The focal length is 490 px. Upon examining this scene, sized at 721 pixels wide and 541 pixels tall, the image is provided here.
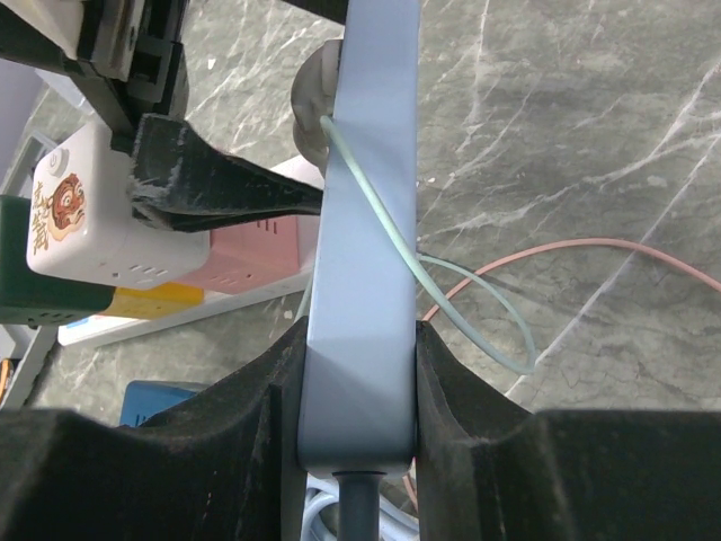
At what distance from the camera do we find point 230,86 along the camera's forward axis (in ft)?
1.391

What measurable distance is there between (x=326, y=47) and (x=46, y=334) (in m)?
0.435

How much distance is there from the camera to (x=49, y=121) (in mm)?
597

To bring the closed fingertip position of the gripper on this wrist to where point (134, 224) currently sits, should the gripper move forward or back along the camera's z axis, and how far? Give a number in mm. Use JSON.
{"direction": "forward", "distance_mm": 62}

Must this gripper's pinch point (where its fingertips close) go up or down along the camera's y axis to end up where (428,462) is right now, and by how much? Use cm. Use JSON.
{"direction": "down", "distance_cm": 2.1}

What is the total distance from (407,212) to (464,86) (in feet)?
0.642

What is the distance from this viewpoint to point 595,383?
22.6 cm

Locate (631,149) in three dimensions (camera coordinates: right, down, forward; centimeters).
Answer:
(13.7, -6.1, 24.0)

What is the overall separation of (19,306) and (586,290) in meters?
0.275

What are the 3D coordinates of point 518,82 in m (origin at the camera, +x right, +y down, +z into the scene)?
(0.093, -0.110, 0.280)

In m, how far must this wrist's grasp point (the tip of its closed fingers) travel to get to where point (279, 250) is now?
0.148

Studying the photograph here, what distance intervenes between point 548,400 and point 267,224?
0.579 feet

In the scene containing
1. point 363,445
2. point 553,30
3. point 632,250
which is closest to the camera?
point 363,445

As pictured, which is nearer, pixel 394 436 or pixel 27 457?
pixel 27 457

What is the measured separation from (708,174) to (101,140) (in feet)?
0.889

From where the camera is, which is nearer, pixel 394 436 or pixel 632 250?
pixel 394 436

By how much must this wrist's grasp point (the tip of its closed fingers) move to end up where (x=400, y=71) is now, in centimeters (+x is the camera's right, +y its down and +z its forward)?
(1.2, -8.5, 1.4)

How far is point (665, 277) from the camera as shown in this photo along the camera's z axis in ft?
0.720

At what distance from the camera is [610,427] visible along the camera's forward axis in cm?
3.2

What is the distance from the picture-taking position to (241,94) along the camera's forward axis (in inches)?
16.28

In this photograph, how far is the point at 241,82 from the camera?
16.43 inches

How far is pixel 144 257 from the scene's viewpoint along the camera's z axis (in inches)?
8.58

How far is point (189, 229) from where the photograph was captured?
0.203 meters

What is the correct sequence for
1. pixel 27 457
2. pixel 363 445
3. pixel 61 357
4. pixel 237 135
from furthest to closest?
pixel 61 357, pixel 237 135, pixel 363 445, pixel 27 457

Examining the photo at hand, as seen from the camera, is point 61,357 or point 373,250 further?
point 61,357

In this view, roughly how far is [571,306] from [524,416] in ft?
0.589

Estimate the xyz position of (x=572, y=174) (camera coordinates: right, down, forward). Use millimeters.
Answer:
(112, -51, 252)
